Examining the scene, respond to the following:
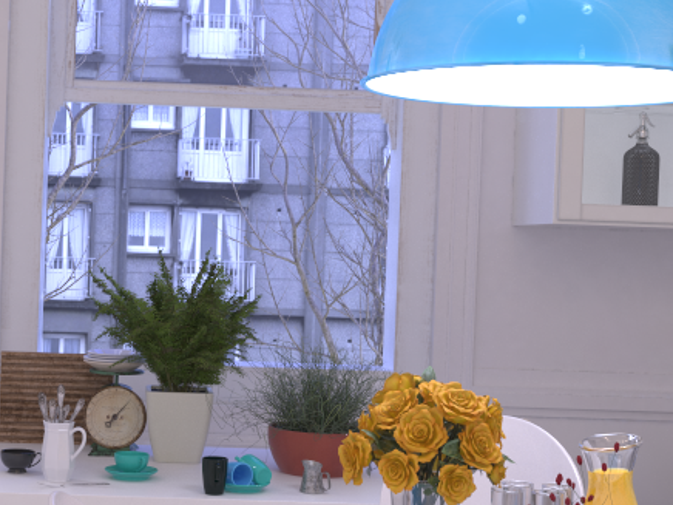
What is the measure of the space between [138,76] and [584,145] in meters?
1.28

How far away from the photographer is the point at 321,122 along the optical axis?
7268 millimetres

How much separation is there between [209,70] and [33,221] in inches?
26.9

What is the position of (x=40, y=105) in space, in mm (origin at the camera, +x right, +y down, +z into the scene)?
(-836, -417, 3820)

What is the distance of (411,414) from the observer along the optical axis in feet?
6.44

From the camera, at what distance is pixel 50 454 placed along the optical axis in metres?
2.93

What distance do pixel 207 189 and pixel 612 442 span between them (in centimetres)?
528

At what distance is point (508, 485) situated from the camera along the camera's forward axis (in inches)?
80.6

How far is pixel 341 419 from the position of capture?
3.27m

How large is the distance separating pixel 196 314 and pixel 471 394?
4.65 ft

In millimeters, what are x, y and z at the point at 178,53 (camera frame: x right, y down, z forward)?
(-462, -583, 3986)

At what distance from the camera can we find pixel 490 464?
1950 mm

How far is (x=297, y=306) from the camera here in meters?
7.26

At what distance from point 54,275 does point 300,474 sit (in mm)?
4144

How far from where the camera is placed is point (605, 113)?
3603mm

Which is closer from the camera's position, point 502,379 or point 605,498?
point 605,498

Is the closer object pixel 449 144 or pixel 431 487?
pixel 431 487

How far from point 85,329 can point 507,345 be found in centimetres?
360

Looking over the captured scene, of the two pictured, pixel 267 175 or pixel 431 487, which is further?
pixel 267 175

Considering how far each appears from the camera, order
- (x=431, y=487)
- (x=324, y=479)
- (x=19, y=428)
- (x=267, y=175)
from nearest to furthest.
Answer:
(x=431, y=487), (x=324, y=479), (x=19, y=428), (x=267, y=175)

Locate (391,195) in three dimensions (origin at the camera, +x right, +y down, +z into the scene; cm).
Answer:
(16, -17, 411)

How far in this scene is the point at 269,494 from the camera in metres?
2.93

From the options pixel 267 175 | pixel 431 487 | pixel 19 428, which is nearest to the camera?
pixel 431 487
